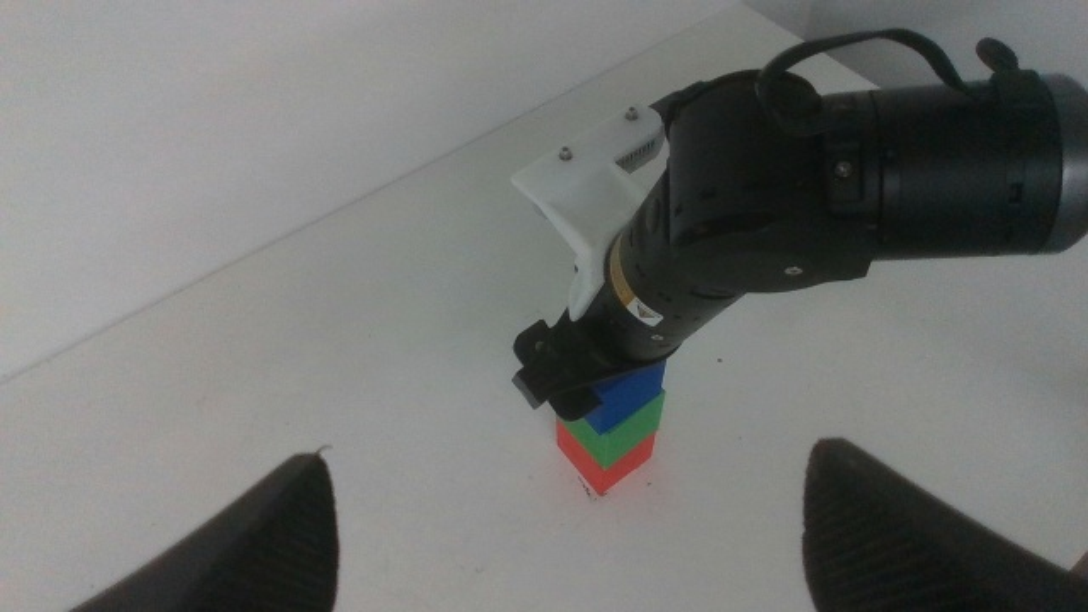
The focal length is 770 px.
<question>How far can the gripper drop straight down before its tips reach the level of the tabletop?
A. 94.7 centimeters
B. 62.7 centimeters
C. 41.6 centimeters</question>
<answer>C</answer>
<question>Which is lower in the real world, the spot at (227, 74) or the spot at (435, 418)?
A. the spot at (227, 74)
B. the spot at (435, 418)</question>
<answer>B</answer>
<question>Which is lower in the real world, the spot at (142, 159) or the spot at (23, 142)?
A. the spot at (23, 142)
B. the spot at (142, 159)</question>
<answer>B</answer>
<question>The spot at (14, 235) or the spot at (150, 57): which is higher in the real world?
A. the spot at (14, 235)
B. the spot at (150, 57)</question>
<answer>B</answer>
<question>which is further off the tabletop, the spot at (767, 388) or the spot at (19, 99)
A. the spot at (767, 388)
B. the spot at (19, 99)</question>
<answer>B</answer>
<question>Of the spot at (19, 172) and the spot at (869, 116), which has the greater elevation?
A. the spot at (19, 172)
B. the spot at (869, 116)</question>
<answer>B</answer>
